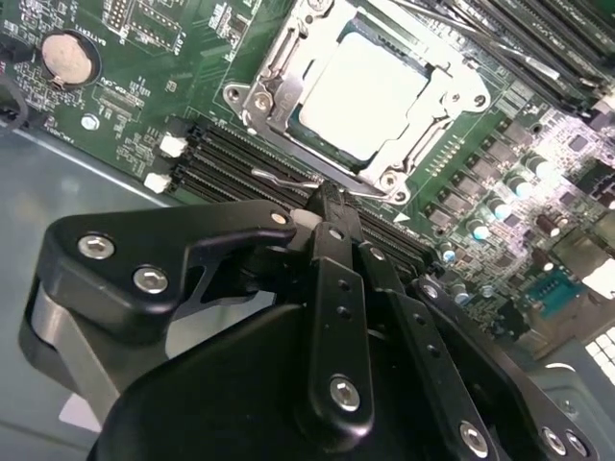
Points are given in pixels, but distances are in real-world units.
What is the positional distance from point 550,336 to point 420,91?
0.504 feet

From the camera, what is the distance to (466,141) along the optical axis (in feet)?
0.58

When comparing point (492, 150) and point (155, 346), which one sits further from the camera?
point (492, 150)

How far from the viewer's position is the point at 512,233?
20.3 cm

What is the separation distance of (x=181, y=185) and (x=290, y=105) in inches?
2.65

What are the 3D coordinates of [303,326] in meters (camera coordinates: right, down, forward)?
(-0.001, 0.021, 0.081)

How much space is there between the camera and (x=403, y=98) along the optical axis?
162mm

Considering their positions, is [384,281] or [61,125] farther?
[61,125]

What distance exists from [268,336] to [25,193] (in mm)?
142

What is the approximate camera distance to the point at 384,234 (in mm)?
202

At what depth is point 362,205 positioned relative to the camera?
0.644 feet

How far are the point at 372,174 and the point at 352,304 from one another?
0.11 m

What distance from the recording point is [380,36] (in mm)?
154

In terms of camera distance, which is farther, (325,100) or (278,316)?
(325,100)

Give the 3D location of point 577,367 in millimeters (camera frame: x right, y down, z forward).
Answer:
(138, 70, 191)

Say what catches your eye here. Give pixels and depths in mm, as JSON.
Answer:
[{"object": "green circuit board", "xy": [144, 67], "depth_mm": 164}, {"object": "cpu cover", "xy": [282, 61], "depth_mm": 157}]

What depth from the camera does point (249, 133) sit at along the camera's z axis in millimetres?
176

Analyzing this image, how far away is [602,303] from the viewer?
194 millimetres
